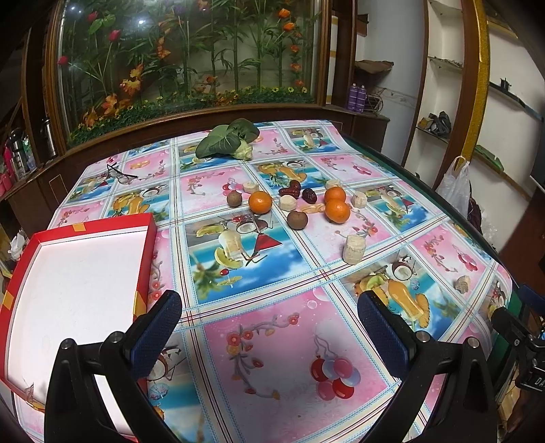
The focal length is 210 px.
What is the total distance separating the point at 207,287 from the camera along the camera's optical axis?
0.194 metres

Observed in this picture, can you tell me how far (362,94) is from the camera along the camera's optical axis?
1118mm

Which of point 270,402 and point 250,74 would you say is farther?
point 250,74

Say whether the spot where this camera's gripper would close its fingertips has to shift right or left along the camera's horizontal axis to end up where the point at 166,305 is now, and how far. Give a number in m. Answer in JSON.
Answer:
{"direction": "left", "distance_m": 0.048}

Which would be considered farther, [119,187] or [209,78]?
[209,78]

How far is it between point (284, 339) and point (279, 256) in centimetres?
9.4

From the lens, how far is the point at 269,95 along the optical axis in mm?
1119

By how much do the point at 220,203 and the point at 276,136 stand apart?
0.295m

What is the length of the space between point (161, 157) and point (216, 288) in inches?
14.65

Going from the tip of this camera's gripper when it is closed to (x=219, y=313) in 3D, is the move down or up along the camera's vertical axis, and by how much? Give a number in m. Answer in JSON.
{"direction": "down", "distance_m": 0.039}

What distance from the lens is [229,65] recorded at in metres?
0.944

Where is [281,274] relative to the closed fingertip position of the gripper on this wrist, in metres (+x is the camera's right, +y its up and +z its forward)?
(0.012, -0.009, 0.079)

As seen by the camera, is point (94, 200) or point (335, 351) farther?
point (94, 200)

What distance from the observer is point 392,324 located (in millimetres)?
69

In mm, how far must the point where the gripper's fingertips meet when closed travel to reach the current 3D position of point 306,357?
76

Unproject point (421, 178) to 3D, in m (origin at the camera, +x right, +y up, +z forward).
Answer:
(1.054, 0.363, 1.155)

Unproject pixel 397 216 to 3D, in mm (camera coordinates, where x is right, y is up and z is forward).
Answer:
(204, 22, 293)

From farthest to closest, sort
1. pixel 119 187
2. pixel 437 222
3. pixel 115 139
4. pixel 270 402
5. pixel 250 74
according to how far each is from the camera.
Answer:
pixel 250 74 → pixel 115 139 → pixel 119 187 → pixel 437 222 → pixel 270 402

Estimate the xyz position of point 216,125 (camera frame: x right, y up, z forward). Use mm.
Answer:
(-311, 606, 1077)

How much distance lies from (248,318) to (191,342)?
55 millimetres

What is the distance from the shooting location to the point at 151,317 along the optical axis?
0.074 metres

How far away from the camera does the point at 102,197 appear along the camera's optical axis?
1.031 feet

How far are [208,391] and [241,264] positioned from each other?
0.130 meters

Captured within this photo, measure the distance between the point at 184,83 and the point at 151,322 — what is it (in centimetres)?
129.3

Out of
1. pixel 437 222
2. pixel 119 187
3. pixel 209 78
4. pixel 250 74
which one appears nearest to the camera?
pixel 437 222

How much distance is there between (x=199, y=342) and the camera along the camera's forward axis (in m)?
0.151

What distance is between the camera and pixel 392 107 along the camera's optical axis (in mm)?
1210
